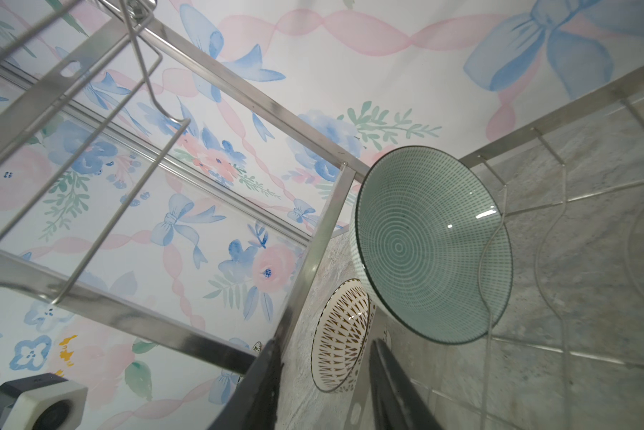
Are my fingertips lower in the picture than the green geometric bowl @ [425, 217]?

yes

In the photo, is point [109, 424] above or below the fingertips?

below

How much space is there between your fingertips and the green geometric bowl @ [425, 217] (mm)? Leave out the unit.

123

